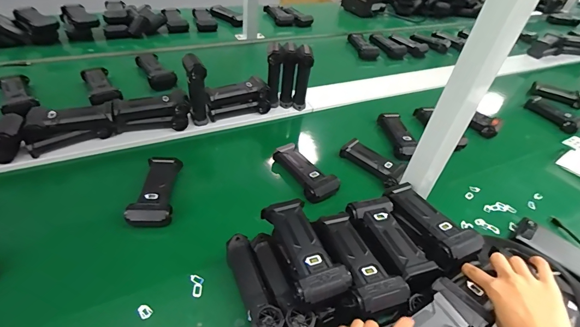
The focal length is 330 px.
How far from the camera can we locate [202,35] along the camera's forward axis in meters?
1.241

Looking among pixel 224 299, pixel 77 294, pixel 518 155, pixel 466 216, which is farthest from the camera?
pixel 77 294

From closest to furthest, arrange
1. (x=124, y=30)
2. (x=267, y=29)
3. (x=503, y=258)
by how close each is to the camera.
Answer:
(x=503, y=258) < (x=124, y=30) < (x=267, y=29)

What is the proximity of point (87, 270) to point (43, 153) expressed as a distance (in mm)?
528

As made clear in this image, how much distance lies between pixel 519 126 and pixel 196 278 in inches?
37.87

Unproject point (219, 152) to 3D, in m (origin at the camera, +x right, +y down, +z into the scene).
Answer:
(-0.190, -0.029, 0.902)

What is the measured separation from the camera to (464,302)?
1.341 feet

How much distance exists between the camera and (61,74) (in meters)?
0.985

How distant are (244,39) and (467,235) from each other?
100.9 cm

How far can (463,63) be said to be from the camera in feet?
1.495

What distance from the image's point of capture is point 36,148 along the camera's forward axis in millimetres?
672

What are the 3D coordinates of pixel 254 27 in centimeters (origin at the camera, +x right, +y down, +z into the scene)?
(-12.7, -48.4, 118.0)

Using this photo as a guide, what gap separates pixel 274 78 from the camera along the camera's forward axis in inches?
33.31

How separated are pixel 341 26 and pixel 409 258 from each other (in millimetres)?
1377

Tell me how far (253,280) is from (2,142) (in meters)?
0.572

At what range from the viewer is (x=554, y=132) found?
0.955 m

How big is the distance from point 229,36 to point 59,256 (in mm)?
920

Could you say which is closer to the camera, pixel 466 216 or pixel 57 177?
pixel 466 216

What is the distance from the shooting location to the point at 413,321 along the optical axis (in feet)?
1.247

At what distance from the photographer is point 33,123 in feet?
2.173

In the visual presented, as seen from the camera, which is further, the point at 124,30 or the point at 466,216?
the point at 124,30

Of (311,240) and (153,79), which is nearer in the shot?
(311,240)

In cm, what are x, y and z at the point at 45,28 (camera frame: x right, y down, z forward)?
(-77.6, -42.8, 105.6)
